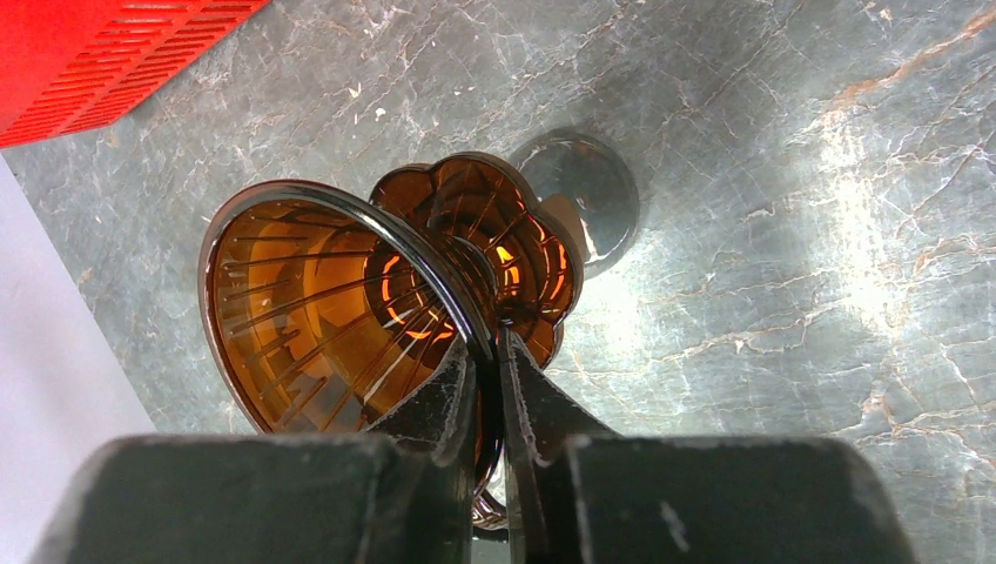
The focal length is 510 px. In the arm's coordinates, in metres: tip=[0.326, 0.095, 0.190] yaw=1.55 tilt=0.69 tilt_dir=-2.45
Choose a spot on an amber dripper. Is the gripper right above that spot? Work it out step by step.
Amber dripper: pixel (347, 282)
Spot straight below the gripper: (534, 301)
Gap right in the picture ≈ -0.063 m
Gap up in the picture ≈ 0.005 m
Picture right, in the arm's axes = (cos(yaw), sin(yaw)) = (cos(1.55), sin(1.55)) = (0.021, 1.000)
Picture up, in the arm's axes = (-sin(yaw), cos(yaw)) = (-1.000, 0.021)
Move = gap right × picture right + gap up × picture up = -0.063 × (0.021, 1.000) + 0.005 × (-1.000, 0.021) = (-0.006, -0.063) m
New position = tip + move = (0.326, 0.095) + (-0.006, -0.063) = (0.320, 0.032) m
Length of the move = √((-0.006)² + (-0.063)²) = 0.063 m
Lined up (within 0.02 m)? 0.063 ≥ 0.02, so no
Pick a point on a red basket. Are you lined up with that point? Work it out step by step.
Red basket: pixel (92, 52)
Spot straight below the gripper: (534, 301)
Gap right in the picture ≈ -0.315 m
Gap up in the picture ≈ 0.090 m
Picture right, in the arm's axes = (cos(yaw), sin(yaw)) = (cos(1.55), sin(1.55)) = (0.021, 1.000)
Picture up, in the arm's axes = (-sin(yaw), cos(yaw)) = (-1.000, 0.021)
Move = gap right × picture right + gap up × picture up = -0.315 × (0.021, 1.000) + 0.090 × (-1.000, 0.021) = (-0.097, -0.313) m
New position = tip + move = (0.326, 0.095) + (-0.097, -0.313) = (0.229, -0.218) m
Length of the move = √((-0.097)² + (-0.313)²) = 0.328 m
Lined up (within 0.02 m)? 0.328 ≥ 0.02, so no
